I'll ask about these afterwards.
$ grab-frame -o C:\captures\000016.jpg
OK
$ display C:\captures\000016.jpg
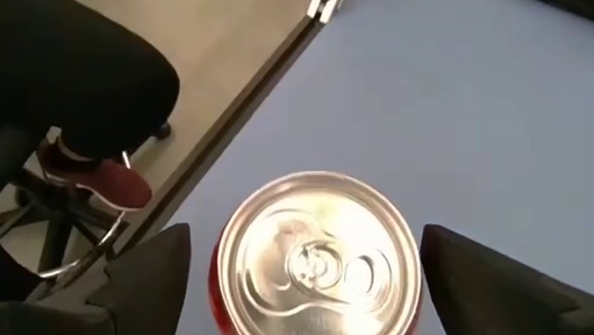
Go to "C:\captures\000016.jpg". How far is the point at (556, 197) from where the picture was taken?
241 millimetres

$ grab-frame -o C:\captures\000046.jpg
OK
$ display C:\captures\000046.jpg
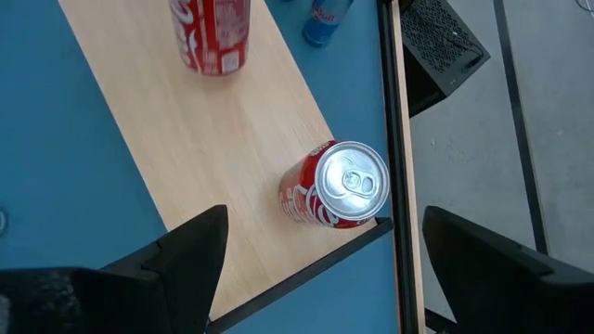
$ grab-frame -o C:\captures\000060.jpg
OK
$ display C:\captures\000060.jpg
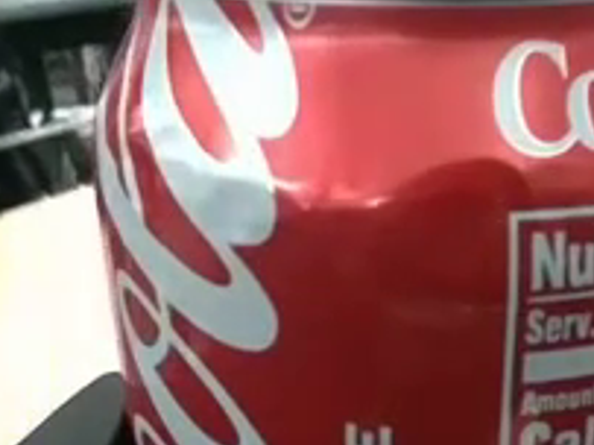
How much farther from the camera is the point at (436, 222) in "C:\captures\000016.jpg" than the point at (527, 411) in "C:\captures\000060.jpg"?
167 millimetres

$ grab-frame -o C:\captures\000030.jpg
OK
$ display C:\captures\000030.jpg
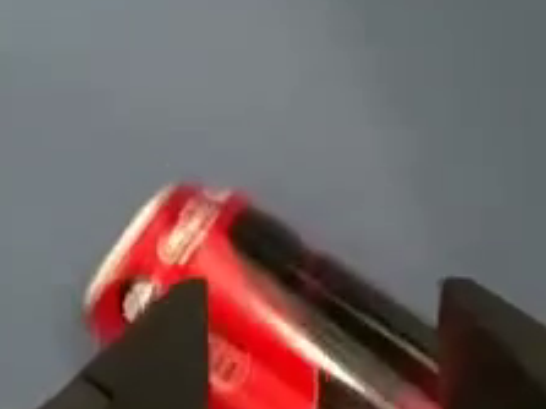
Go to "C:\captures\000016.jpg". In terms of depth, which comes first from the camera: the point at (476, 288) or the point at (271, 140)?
the point at (476, 288)

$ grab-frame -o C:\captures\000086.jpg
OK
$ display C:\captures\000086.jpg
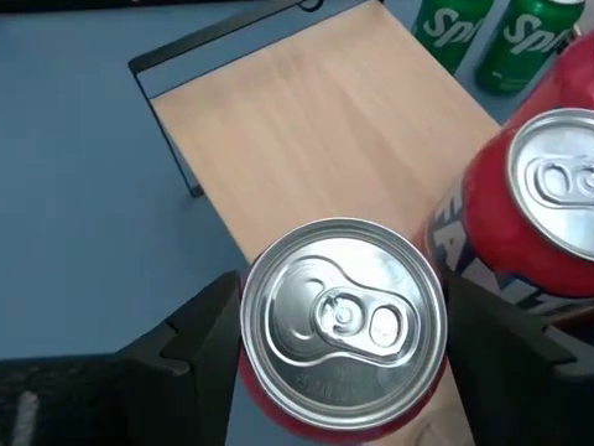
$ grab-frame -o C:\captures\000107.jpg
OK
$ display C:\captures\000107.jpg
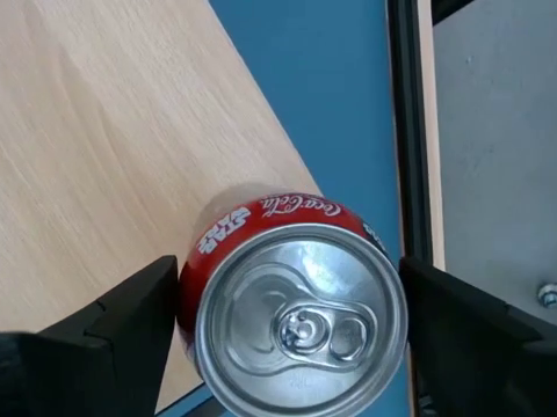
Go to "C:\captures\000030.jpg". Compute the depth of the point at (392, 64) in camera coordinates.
289 millimetres

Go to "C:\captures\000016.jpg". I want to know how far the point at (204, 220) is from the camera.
232 millimetres

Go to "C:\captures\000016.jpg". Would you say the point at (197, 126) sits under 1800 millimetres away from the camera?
yes

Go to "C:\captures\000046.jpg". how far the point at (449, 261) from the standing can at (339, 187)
114 millimetres

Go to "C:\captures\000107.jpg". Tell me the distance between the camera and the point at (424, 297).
90 millimetres

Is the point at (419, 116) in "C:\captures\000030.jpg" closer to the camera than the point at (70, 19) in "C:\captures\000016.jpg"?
yes

